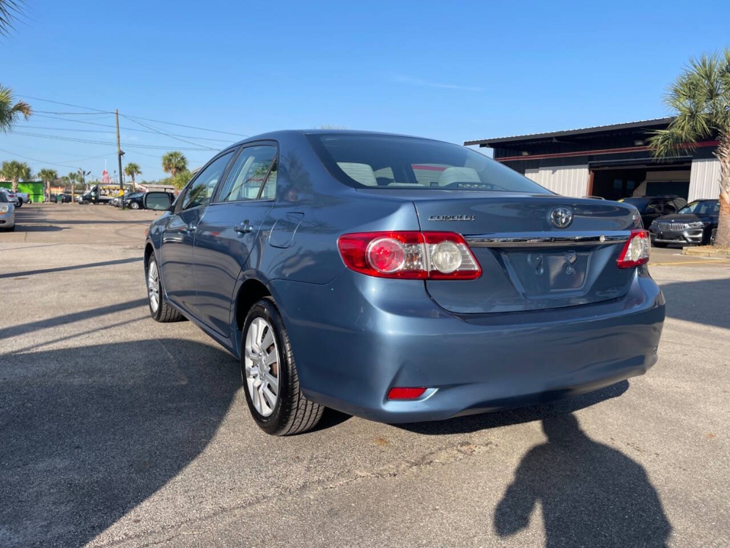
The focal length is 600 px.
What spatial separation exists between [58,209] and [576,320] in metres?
46.1

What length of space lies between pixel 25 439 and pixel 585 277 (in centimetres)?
286

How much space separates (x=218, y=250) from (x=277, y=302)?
3.25ft

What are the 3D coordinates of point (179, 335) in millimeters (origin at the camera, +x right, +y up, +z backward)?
(-1596, -532, -5191)

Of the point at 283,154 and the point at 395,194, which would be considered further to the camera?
the point at 283,154

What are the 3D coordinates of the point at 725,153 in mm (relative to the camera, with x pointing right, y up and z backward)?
(10568, 3517, -17688)

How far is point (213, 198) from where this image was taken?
4180 millimetres

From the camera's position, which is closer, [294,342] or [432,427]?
[294,342]

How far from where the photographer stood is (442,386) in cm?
242

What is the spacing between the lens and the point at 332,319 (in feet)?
8.25

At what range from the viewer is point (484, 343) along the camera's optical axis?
7.93ft

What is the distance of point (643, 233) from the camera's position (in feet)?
10.2

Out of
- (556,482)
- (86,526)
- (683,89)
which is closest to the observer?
(86,526)

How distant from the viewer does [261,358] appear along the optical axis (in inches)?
124

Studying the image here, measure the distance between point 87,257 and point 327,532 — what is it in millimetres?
10319

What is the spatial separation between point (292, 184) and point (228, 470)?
4.73 feet

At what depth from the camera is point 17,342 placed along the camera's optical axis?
4883mm

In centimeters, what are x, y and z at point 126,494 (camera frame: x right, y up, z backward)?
(-100, -93, -254)

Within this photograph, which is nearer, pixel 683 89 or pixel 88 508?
pixel 88 508

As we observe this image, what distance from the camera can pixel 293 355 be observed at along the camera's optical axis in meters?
2.77

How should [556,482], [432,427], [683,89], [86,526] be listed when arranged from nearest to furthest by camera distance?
[86,526] → [556,482] → [432,427] → [683,89]

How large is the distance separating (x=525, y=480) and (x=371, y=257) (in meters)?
1.27

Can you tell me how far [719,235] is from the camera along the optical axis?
675 inches
